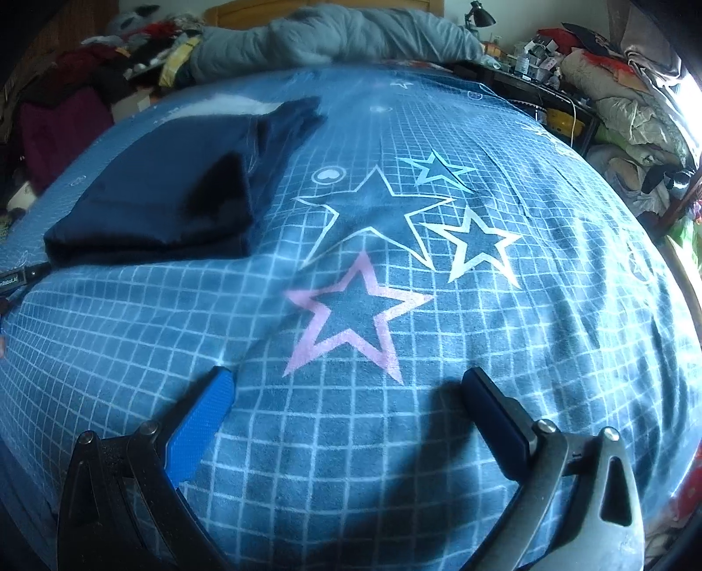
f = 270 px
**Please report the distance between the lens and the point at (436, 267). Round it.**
0.15 metres.

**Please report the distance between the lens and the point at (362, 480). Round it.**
0.08 metres.

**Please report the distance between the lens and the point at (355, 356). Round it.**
0.12 metres.

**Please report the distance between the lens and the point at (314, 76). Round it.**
0.60 metres.

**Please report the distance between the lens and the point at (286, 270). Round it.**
0.15 metres.

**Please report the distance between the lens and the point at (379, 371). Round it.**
0.11 metres.

